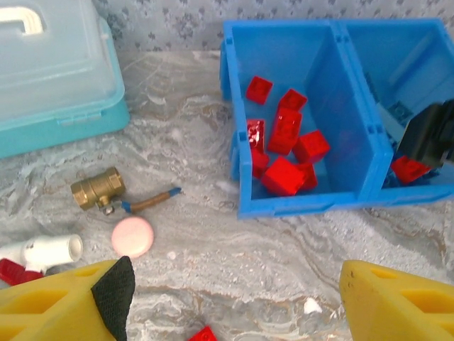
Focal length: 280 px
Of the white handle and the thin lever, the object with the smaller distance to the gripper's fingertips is the thin lever.
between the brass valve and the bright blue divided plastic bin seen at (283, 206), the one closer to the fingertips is the bright blue divided plastic bin.
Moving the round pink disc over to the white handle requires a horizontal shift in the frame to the left.
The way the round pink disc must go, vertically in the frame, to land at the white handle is up.
